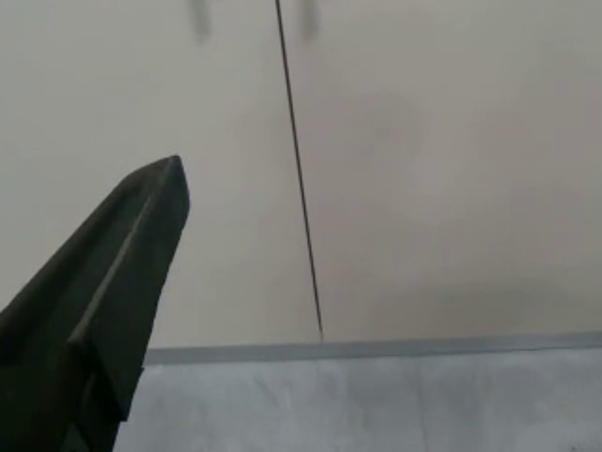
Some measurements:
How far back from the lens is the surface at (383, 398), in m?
0.753 metres
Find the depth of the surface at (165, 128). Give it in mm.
503 millimetres
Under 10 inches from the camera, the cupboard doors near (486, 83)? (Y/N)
N
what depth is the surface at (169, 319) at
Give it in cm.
67.3 centimetres
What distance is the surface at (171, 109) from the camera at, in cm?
49.0 centimetres
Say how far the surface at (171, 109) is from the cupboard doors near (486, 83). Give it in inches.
9.7 inches
